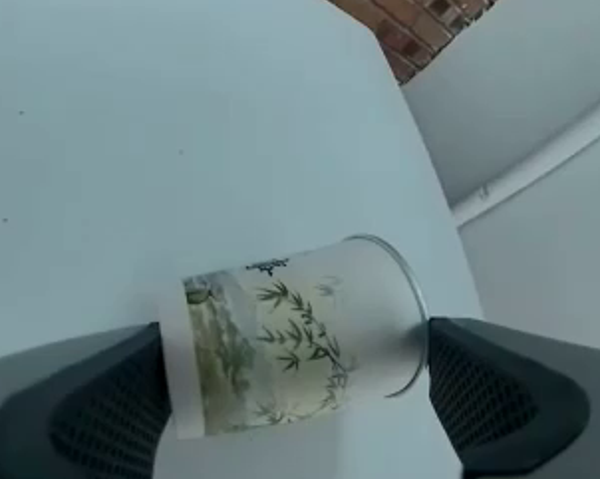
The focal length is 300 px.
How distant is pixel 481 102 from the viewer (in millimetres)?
520

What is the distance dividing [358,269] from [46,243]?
0.123 m

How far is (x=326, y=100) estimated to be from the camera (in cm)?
28.0

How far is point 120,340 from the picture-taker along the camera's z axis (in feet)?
0.235

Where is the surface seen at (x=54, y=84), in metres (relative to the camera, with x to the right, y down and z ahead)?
(-0.138, -0.080, 0.126)

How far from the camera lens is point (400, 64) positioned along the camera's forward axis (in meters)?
0.661

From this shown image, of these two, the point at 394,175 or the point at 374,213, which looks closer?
the point at 374,213

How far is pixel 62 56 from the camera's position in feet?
0.436

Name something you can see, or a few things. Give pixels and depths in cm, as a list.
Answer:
- white table (26, 175): 10.7 cm
- white paper cup (289, 340): 8.0 cm

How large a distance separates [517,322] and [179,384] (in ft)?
1.707

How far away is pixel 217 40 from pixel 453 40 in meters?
0.664

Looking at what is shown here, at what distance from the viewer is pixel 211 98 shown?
191 mm

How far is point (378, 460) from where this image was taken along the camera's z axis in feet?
0.514

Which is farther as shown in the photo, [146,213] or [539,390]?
[146,213]

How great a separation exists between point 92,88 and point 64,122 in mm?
31

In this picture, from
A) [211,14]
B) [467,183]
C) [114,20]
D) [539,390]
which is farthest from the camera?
[467,183]

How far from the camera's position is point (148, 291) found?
0.125 m

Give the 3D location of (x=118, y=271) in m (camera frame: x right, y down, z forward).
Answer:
(-0.077, 0.016, 0.120)
